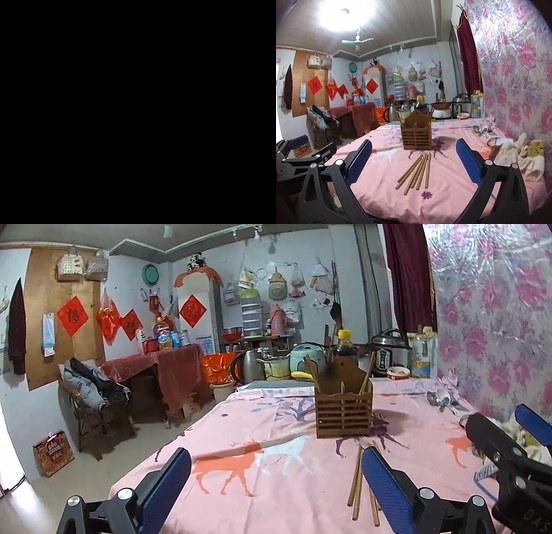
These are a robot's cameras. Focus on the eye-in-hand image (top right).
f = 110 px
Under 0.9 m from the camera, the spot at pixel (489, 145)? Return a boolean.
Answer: True
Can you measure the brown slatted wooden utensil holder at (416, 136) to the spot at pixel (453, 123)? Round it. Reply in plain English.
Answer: They're about 0.46 m apart.
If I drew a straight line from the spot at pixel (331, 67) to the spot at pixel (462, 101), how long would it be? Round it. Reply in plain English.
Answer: About 3.07 m.
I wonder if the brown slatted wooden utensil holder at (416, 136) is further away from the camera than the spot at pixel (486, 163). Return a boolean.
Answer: True
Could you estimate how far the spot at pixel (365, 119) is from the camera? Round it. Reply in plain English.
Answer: Maybe 2.08 m.
